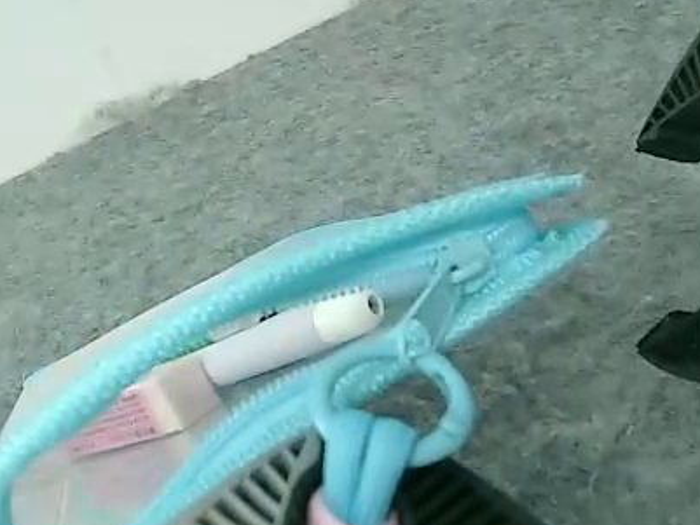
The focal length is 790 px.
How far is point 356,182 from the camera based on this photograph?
14.32 inches

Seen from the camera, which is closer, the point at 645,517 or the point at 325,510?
the point at 325,510

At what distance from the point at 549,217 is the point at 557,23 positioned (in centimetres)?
14.5

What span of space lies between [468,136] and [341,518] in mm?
277

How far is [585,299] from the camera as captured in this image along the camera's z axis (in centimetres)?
27.5

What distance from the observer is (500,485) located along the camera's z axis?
0.235 meters

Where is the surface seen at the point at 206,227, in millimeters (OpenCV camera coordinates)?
(-66, -16, 375)

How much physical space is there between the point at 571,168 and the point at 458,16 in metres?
0.154

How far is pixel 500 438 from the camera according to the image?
0.246 m

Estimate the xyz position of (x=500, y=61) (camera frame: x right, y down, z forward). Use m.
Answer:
(0.076, -0.101, 0.398)

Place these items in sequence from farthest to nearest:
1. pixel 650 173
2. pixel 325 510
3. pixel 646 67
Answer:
1. pixel 646 67
2. pixel 650 173
3. pixel 325 510

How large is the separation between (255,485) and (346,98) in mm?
329

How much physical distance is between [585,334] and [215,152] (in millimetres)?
229

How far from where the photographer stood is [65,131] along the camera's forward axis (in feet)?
1.521

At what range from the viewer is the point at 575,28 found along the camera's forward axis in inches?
15.65

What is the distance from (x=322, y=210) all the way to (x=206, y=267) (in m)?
0.057

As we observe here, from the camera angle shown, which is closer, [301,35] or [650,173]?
[650,173]

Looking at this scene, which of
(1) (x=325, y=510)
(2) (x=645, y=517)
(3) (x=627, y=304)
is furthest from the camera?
(3) (x=627, y=304)

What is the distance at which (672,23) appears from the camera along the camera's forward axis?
376 mm

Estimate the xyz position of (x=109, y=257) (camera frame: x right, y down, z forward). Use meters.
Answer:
(-0.113, -0.002, 0.382)

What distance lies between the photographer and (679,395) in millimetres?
237

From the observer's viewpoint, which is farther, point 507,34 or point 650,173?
point 507,34

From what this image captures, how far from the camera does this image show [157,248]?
37.4 centimetres
